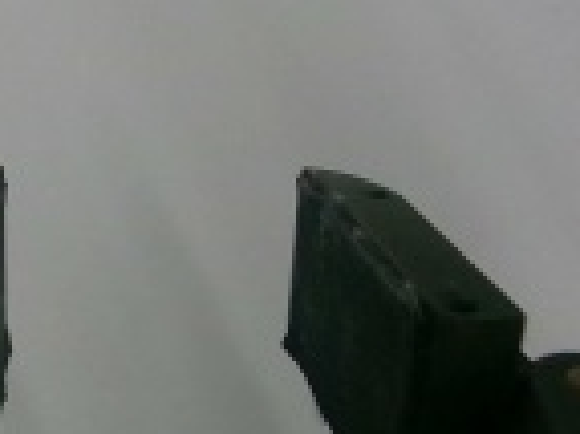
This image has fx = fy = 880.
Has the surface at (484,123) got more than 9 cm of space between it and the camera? Yes.
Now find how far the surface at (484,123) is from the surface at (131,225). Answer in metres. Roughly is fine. 0.08 m.
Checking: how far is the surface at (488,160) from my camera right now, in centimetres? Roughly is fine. 21 cm.
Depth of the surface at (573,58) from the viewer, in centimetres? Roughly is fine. 22 cm.
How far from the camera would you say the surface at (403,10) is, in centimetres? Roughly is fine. 22 cm.
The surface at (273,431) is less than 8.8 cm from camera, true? No.
